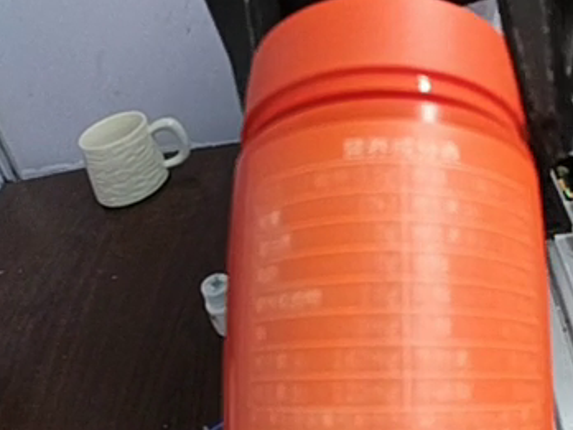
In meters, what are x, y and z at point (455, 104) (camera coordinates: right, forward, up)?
(0.023, 0.074, 0.016)

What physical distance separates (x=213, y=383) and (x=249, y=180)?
380 mm

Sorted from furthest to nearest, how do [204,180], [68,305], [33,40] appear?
[33,40]
[204,180]
[68,305]

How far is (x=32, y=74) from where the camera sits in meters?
0.789

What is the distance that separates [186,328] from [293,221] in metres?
0.437

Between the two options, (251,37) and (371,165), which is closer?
(371,165)

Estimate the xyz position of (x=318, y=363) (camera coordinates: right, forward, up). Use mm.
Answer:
(4, 65, -18)

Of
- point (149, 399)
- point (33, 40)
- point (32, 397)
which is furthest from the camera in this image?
point (33, 40)

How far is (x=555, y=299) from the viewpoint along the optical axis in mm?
422

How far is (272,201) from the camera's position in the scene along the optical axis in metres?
0.075

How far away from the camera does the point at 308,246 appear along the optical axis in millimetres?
69

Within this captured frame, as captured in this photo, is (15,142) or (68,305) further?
(15,142)

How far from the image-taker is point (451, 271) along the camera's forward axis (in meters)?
0.065

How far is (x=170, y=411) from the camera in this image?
1.371ft

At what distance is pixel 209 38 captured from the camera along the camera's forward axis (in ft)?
2.391

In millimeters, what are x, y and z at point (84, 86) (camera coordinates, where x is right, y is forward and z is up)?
(-306, 792, 195)

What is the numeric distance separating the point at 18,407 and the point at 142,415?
0.450ft

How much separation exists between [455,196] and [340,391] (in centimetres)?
2.8

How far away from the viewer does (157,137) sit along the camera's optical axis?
732 millimetres

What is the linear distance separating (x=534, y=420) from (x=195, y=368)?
412 mm

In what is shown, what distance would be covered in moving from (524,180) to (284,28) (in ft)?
0.145

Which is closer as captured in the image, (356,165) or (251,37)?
(356,165)

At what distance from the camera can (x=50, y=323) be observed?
1.762 feet
